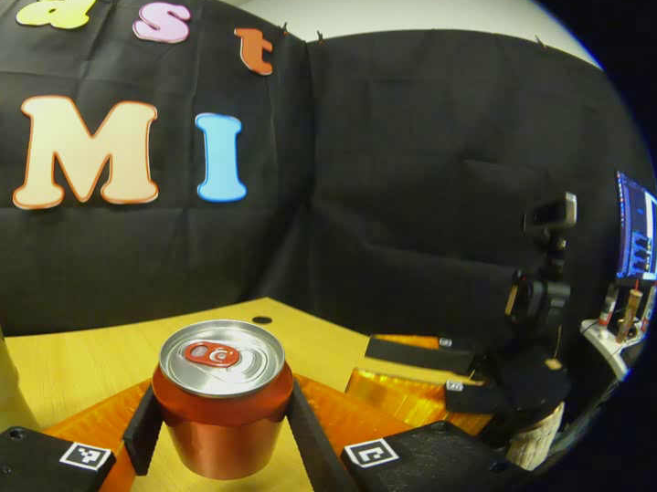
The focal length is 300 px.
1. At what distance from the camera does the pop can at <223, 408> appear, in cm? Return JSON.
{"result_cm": 8.5}
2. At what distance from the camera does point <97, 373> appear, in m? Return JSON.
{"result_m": 0.346}
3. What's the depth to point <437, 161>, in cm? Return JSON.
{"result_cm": 94.9}
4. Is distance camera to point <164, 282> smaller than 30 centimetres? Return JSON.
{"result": false}
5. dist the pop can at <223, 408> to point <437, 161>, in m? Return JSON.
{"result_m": 1.044}
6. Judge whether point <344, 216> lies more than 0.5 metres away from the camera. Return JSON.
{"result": true}
